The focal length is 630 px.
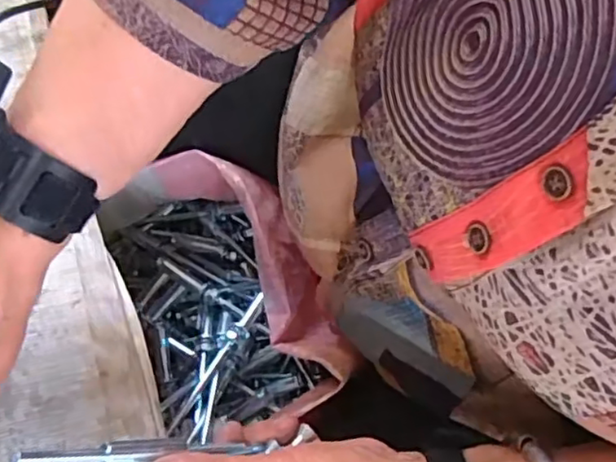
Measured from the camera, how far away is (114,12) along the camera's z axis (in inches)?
11.10

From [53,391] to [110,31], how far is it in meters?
0.203

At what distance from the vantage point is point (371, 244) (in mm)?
360

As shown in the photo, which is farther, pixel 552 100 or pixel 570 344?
pixel 570 344

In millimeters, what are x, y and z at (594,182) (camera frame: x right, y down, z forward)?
(98, -17, 216)

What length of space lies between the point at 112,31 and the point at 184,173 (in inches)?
8.07

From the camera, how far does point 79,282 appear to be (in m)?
0.379

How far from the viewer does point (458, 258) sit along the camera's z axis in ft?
0.894

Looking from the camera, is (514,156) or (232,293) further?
(232,293)

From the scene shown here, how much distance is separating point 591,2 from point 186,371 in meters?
0.412

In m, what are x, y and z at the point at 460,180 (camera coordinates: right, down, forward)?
(0.063, -0.021, 0.261)

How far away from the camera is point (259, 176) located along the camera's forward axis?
491 millimetres

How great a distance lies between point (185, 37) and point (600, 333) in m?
0.219

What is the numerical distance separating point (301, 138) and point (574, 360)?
0.226m

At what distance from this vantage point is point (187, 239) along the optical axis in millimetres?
544

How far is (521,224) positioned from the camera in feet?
0.795

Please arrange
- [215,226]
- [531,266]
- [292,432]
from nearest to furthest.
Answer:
[531,266], [292,432], [215,226]

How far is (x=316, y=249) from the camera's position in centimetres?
41.5

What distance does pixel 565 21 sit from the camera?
0.208m

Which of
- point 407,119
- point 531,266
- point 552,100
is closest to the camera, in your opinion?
point 552,100

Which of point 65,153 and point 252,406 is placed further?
point 252,406

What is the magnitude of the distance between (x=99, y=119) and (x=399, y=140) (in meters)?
0.135

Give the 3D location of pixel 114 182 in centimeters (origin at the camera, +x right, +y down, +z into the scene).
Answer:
(-9.4, -2.4, 30.8)
